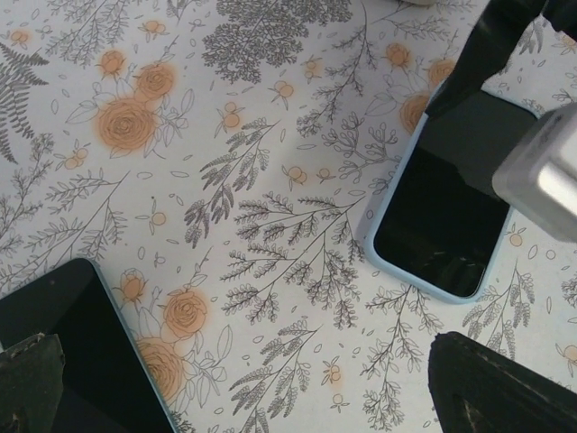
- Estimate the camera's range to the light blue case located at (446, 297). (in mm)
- About 240 millimeters
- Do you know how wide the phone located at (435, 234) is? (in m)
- About 0.077 meters
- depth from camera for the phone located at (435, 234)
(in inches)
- About 9.8 inches
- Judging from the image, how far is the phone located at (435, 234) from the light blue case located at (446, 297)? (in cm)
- About 4.0 centimeters
